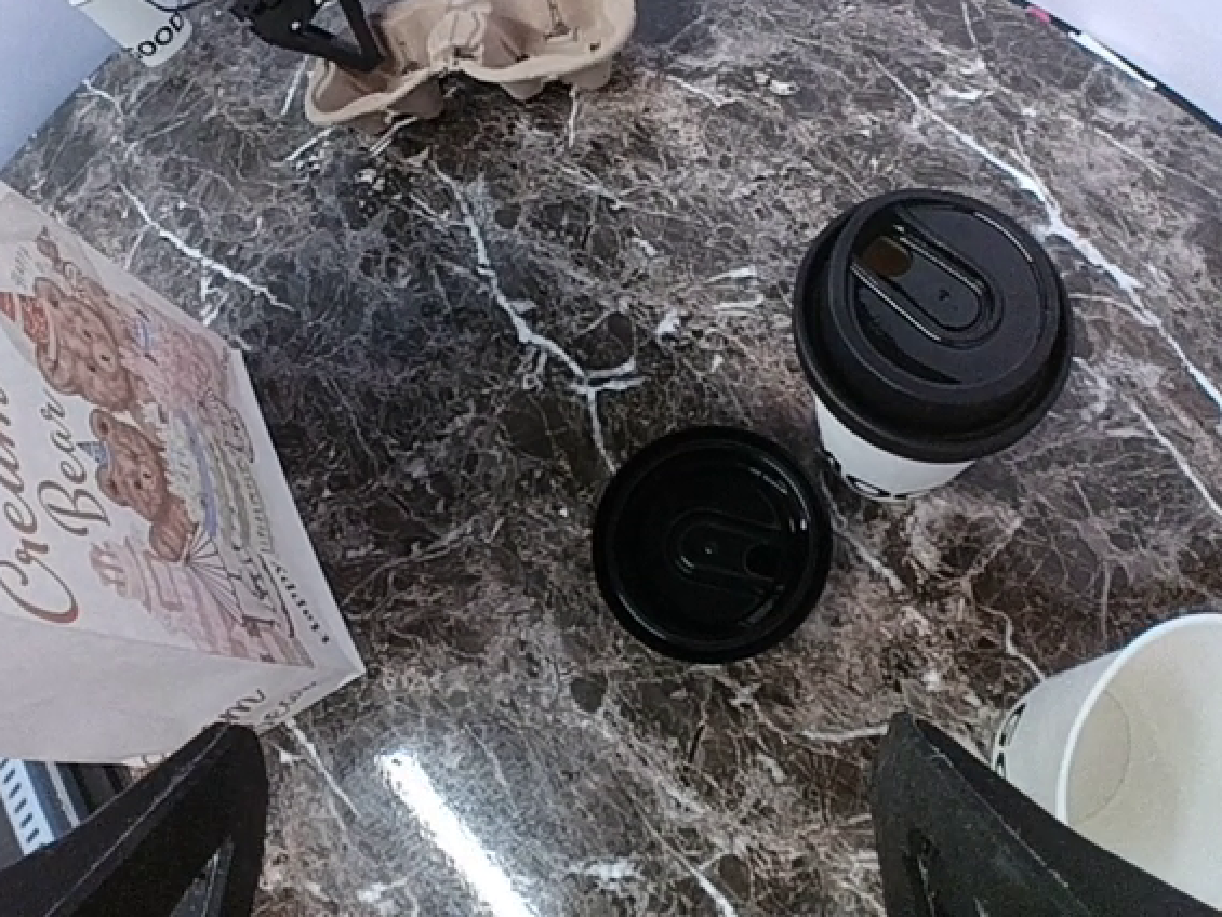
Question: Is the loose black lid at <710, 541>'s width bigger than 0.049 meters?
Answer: yes

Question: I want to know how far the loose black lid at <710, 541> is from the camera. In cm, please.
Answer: 28.1 centimeters, roughly.

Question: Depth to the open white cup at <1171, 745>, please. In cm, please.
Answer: It's roughly 19.5 centimeters from the lens.

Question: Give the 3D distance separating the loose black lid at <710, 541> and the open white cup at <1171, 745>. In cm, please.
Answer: Approximately 20.9 centimeters.

